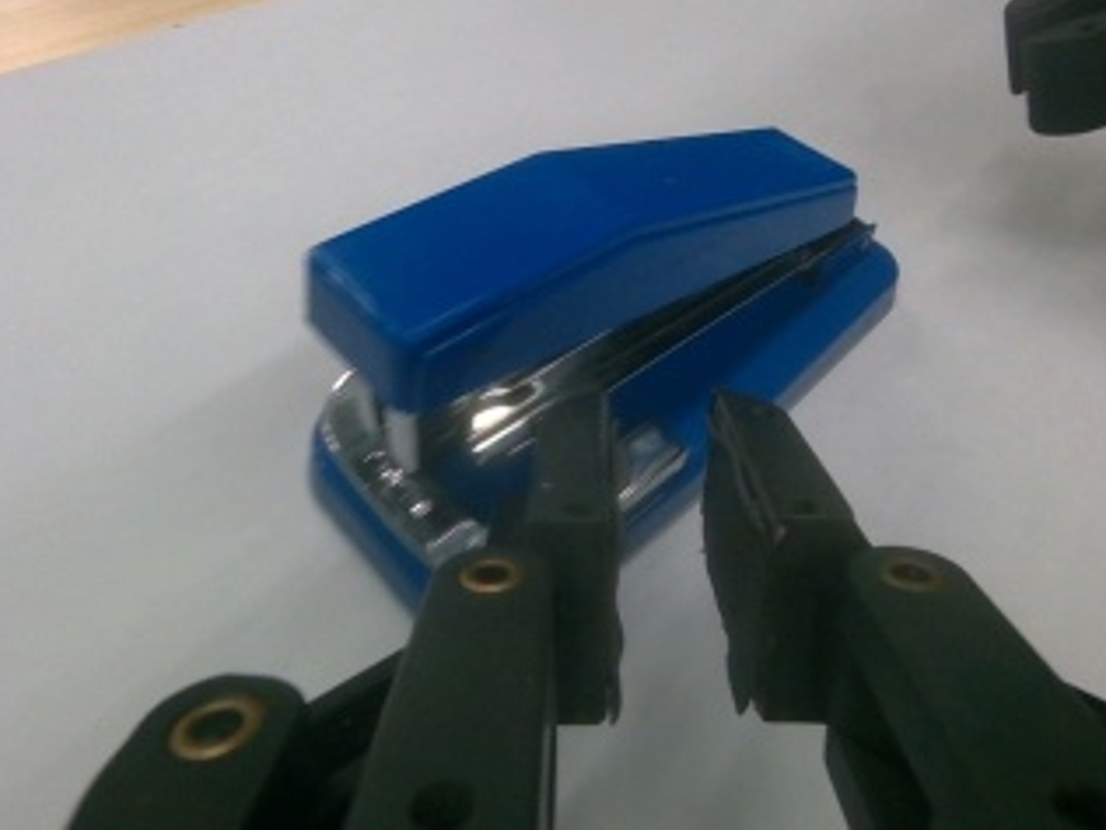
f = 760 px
Report the vector from the camera to the stapler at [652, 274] as three numbers in centimetres, with axes x right, y up, z backward.
=> (1.0, 2.1, -11.6)
